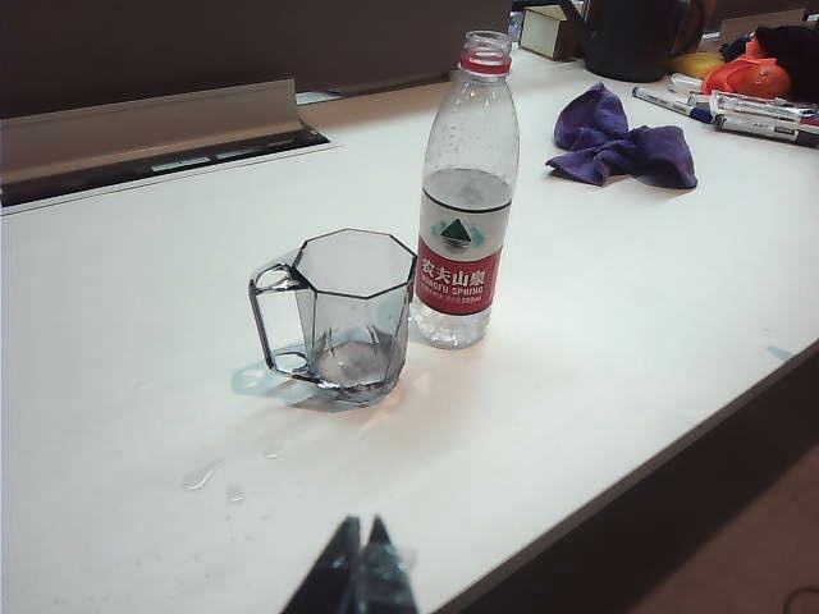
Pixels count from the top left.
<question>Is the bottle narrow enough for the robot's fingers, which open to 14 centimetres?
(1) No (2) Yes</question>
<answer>2</answer>
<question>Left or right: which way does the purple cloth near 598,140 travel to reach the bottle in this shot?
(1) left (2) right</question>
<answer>1</answer>
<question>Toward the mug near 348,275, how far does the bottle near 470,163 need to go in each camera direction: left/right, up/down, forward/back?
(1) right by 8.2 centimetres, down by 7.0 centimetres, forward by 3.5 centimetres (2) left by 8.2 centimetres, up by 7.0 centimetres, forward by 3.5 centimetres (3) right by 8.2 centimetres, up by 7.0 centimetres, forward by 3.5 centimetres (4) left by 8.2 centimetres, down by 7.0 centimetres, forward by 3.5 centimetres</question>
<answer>4</answer>
